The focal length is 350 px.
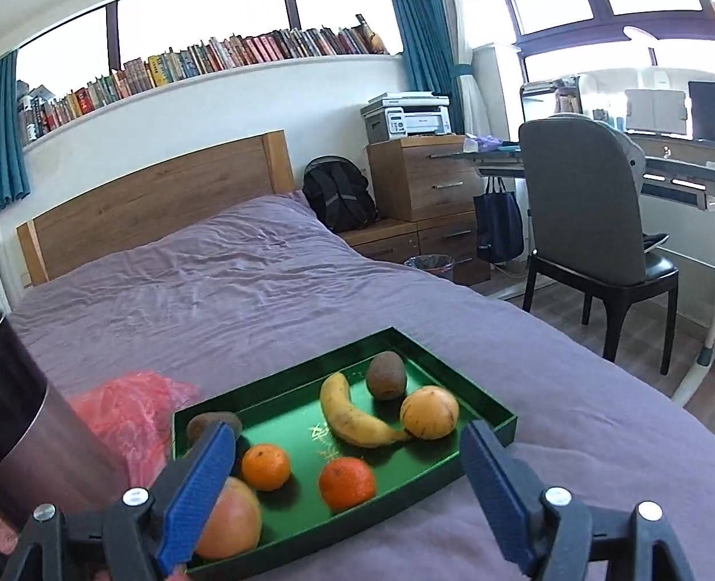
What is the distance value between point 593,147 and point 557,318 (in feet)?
3.176

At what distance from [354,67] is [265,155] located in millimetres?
752

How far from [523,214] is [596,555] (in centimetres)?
187.5

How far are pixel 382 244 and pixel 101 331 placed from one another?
1.247 metres

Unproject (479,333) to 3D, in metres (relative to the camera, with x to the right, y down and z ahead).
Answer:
(0.165, 0.055, 0.457)

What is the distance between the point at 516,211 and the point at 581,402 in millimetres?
1497

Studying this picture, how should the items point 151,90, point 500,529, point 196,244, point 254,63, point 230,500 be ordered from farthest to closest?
point 254,63
point 151,90
point 196,244
point 230,500
point 500,529

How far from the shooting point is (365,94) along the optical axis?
1813mm

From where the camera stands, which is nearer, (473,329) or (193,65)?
(473,329)

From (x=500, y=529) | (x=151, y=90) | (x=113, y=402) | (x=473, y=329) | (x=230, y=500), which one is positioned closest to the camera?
(x=500, y=529)

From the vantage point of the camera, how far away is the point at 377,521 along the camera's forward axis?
22.0cm

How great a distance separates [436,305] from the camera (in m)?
0.561

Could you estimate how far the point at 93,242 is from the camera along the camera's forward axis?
1414 millimetres

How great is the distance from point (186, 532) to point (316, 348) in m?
0.417

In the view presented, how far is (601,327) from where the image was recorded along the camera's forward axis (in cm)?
130.0

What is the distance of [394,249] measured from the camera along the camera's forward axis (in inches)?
66.43

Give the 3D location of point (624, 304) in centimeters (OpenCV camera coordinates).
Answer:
(70.7, 1.5, 74.2)

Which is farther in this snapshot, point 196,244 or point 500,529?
point 196,244

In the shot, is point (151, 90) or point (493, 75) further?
point (493, 75)

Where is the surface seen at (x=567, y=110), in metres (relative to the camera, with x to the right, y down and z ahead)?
(0.919, -0.817, 1.208)

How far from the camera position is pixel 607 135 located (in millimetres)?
618

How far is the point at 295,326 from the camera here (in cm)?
56.6

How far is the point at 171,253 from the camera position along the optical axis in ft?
3.999
